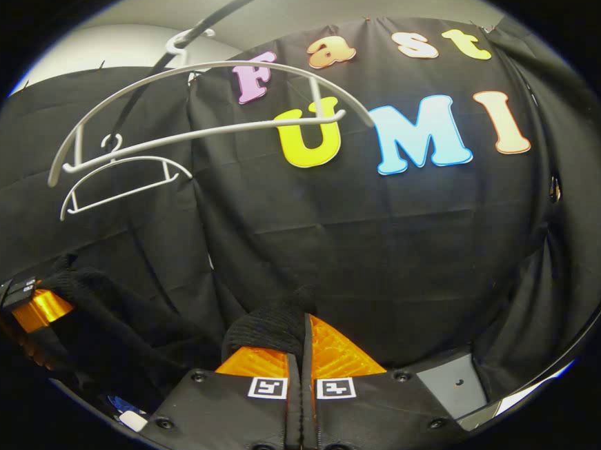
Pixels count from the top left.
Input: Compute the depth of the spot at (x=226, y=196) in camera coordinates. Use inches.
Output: It's roughly 37.8in from the lens.
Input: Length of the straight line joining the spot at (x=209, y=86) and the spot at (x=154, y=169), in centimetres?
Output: Just about 63.6cm.
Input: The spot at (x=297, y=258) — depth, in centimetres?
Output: The camera is 88.8cm from the spot at (x=297, y=258).
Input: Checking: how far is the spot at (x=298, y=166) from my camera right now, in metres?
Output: Depth: 0.852m.
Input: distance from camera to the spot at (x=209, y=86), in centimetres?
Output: 94.8cm or so.
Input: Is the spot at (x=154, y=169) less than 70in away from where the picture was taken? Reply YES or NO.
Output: YES
